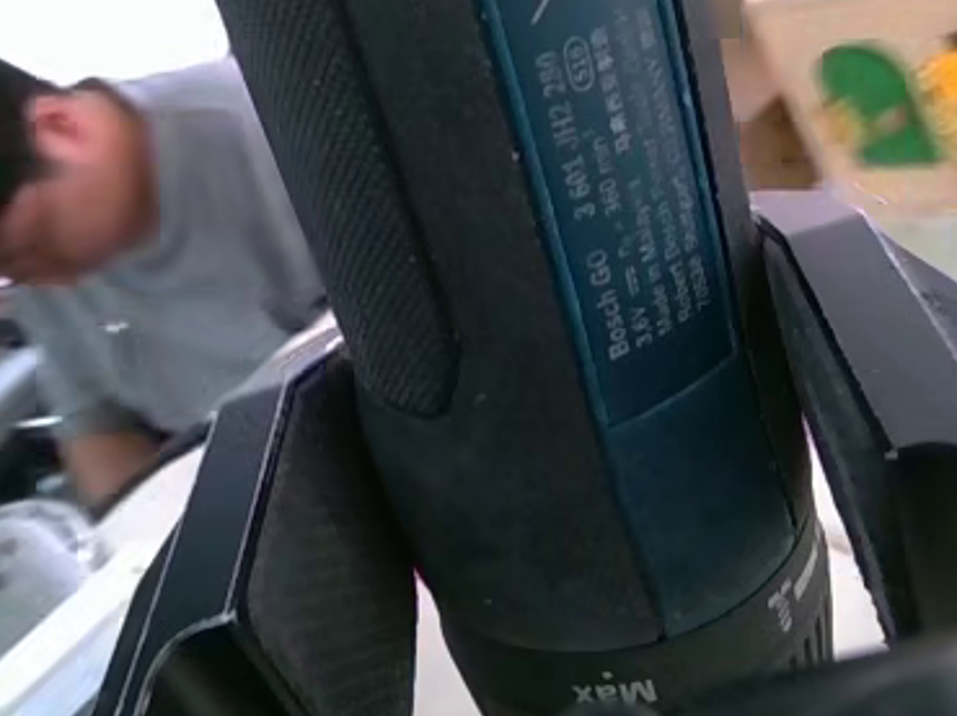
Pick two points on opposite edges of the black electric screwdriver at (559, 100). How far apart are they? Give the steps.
Physical size ~ 3.1 cm
Opposite edges: (292, 198), (715, 44)
Size in the image = sqrt((715 - 292)**2 + (198 - 44)**2) = 450 px
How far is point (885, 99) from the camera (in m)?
0.470
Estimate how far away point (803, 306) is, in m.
0.069
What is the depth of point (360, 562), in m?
0.077
